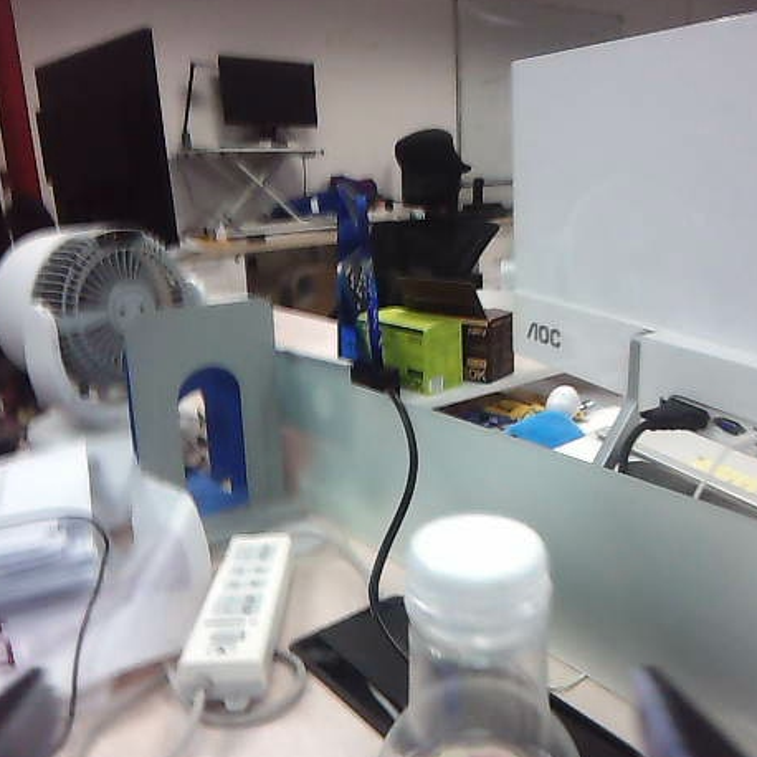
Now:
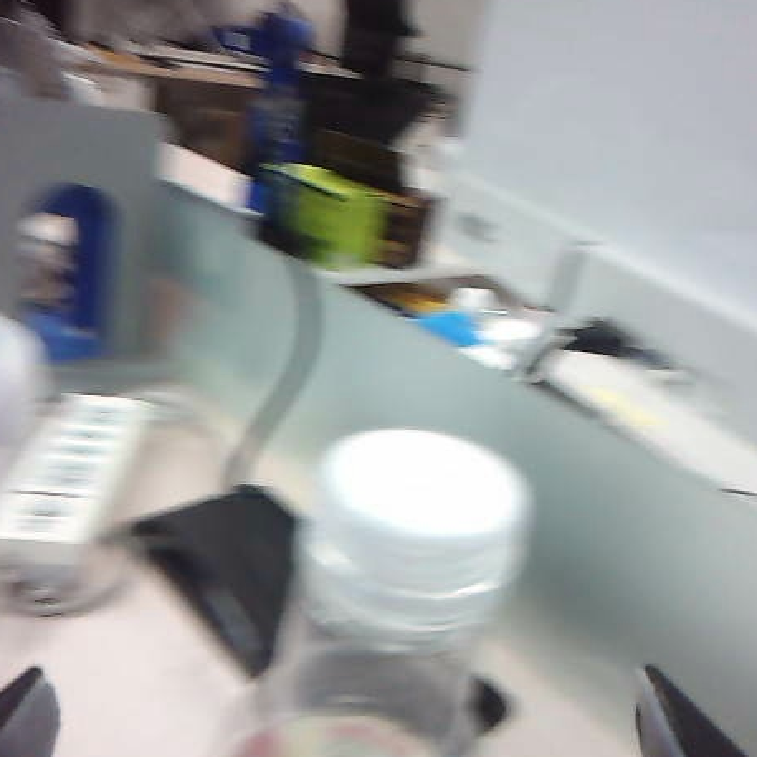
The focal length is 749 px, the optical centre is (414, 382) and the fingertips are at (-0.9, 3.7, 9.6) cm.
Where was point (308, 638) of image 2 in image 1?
[429, 680]
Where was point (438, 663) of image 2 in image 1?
[518, 680]
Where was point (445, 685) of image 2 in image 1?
[530, 699]
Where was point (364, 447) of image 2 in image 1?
[436, 529]
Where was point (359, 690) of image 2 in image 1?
[477, 722]
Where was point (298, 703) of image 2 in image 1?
[432, 739]
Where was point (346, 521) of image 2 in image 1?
[421, 574]
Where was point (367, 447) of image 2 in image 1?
[438, 529]
